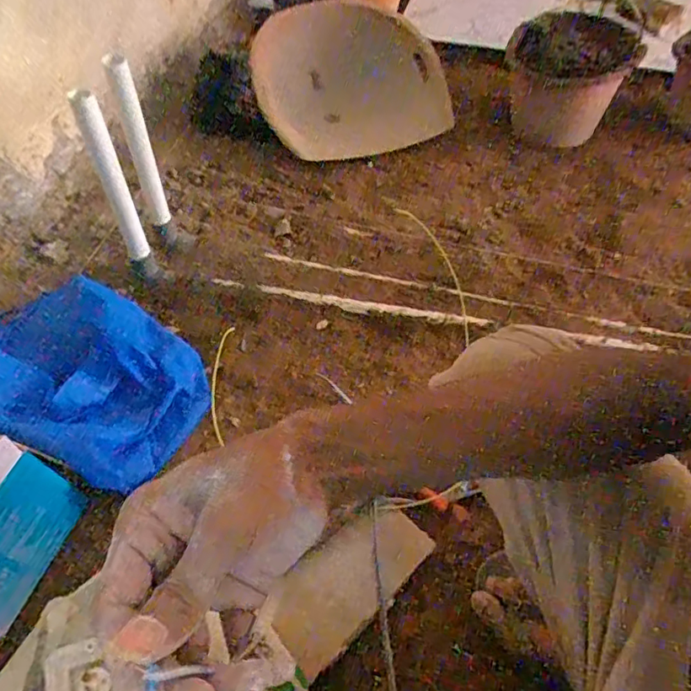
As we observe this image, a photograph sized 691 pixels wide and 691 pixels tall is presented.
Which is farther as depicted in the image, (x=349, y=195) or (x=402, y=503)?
(x=349, y=195)

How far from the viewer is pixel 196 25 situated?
3.923 feet

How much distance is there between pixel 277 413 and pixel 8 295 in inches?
20.11

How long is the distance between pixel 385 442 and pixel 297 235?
47.7cm

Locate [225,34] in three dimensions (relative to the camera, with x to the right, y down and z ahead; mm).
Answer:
(-270, -701, 1222)

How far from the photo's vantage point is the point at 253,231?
1.024 metres

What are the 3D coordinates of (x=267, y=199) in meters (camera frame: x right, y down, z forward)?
(-0.164, -0.307, 1.141)

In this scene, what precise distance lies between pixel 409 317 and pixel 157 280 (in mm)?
424

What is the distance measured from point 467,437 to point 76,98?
25.01 inches

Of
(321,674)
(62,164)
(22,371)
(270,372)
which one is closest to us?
(321,674)

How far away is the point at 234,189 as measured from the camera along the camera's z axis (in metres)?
1.153

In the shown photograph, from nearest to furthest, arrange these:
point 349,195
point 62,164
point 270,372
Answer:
point 270,372 < point 62,164 < point 349,195

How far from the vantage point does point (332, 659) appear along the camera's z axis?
62.2cm

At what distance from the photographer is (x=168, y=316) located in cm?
92.6

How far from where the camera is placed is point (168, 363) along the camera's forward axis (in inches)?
30.98

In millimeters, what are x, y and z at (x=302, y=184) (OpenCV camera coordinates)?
(-88, -326, 1097)

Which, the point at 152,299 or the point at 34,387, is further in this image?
the point at 152,299

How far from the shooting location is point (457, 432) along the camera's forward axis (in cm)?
66.6

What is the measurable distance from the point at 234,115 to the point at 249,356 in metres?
0.683

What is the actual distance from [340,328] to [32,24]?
0.714 meters

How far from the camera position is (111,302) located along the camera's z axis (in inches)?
30.69

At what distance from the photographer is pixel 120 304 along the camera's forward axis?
2.592 ft

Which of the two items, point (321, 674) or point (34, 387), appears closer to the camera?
point (321, 674)
